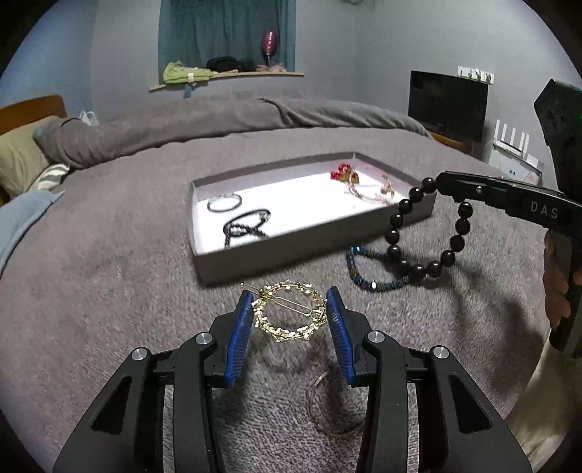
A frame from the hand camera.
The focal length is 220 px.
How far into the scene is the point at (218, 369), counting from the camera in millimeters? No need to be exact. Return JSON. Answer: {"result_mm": 64}
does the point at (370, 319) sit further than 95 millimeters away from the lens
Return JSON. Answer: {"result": true}
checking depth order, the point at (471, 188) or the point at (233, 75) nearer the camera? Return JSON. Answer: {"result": "point at (471, 188)"}
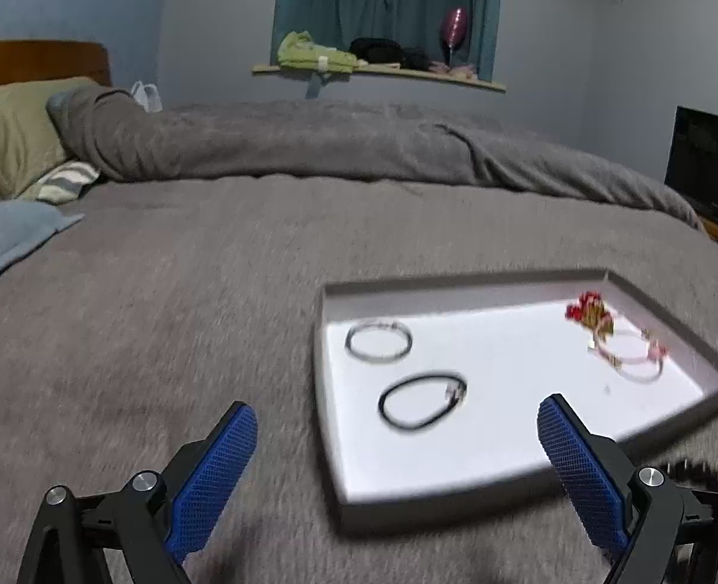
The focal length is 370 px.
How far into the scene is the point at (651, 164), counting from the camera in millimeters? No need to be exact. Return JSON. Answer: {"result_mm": 1446}
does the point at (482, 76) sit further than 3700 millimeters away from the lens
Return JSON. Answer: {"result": false}
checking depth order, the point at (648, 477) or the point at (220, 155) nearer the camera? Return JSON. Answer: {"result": "point at (648, 477)"}
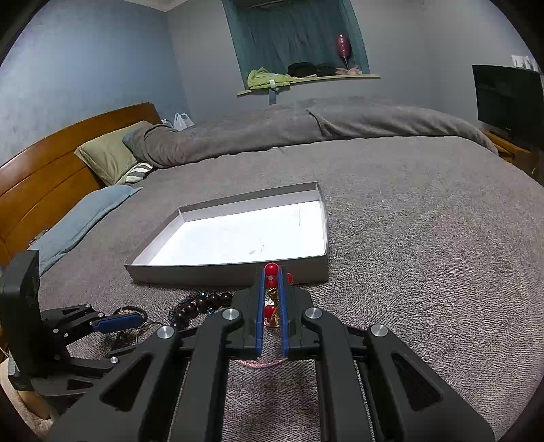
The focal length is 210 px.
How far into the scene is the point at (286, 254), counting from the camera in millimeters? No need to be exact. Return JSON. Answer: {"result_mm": 261}
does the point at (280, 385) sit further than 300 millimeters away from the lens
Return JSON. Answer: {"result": false}
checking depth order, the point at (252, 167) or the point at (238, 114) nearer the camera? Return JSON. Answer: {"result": "point at (252, 167)"}
